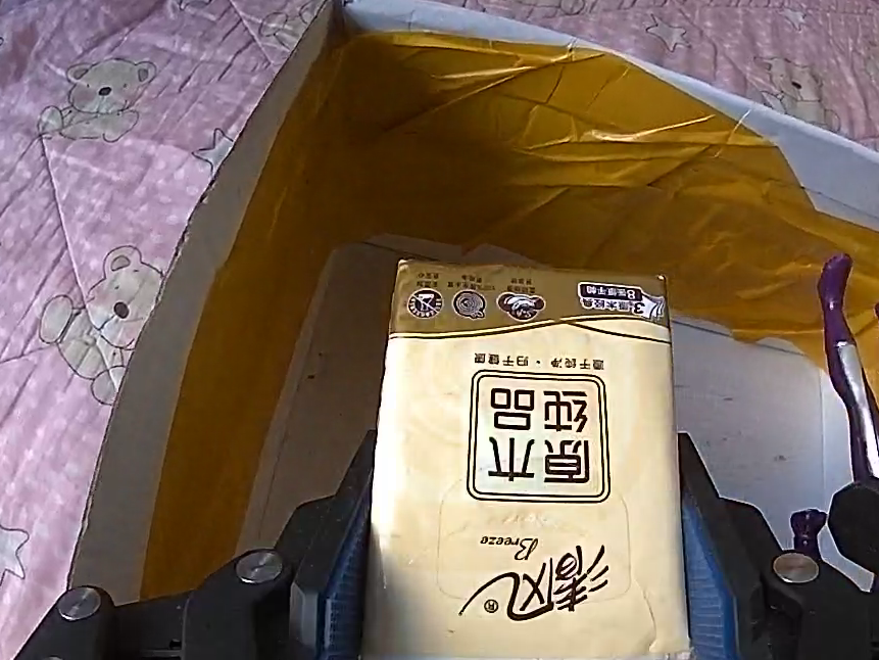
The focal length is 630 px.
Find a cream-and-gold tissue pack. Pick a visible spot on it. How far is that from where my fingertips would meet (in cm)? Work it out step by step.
Where the fingertips would meet: at (525, 448), depth ≈ 13.1 cm
Cream-and-gold tissue pack: at (524, 529), depth ≈ 9.1 cm
Ahead = object depth - fingertip depth = 9.1 - 13.1 = -4.0 cm
Right of the fingertips ≈ 0.0 cm
Down from the fingertips ≈ 0.3 cm
Total distance = √(ahead² + right² + down²) = √((-4.0)² + 0.0² + 0.3²) = 4.0 cm
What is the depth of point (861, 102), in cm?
37.3
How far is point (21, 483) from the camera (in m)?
0.164
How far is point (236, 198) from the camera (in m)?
0.120
